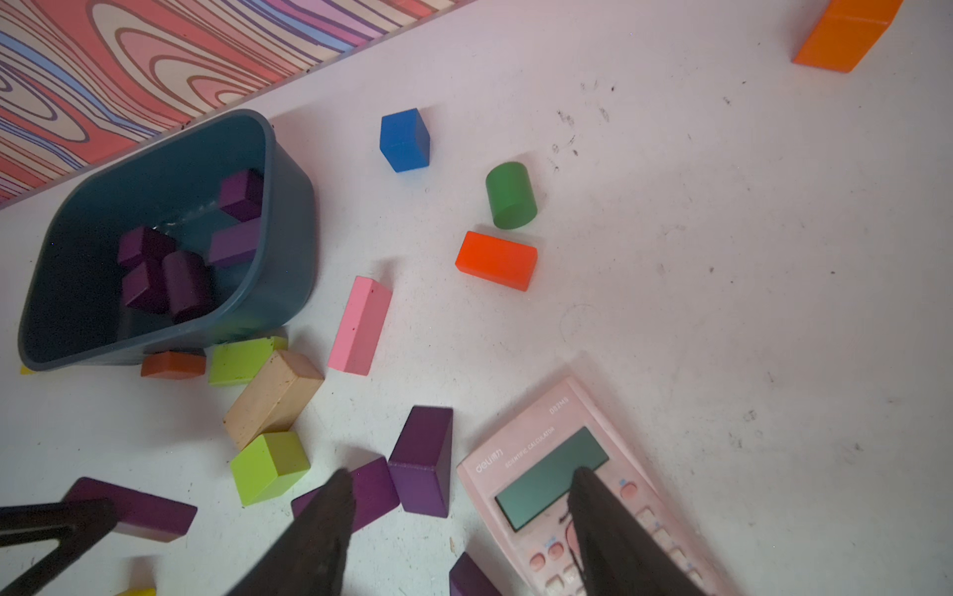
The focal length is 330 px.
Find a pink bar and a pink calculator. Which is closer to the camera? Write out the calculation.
Pink bar: pixel (365, 311), depth: about 22.7 cm
Pink calculator: pixel (517, 470), depth: about 18.2 cm
Depths: 18.2 < 22.7
Closer to the camera: pink calculator
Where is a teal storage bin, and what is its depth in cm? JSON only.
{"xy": [157, 191], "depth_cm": 32.0}
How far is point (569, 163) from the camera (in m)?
0.242
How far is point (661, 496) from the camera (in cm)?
16.5
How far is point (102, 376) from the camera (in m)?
0.327
